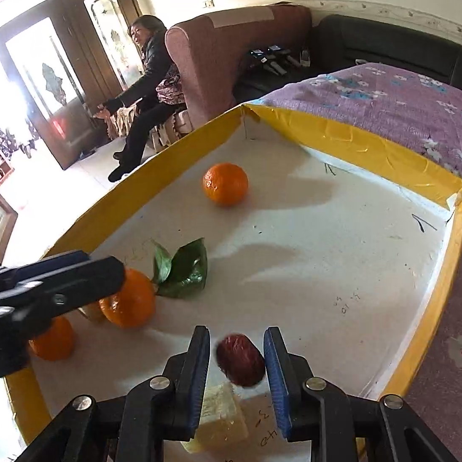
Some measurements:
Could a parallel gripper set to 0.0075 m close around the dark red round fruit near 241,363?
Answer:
no
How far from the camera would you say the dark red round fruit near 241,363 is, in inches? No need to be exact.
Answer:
4
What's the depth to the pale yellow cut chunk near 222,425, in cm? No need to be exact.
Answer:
10
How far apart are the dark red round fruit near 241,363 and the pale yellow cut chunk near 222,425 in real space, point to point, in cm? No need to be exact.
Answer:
3
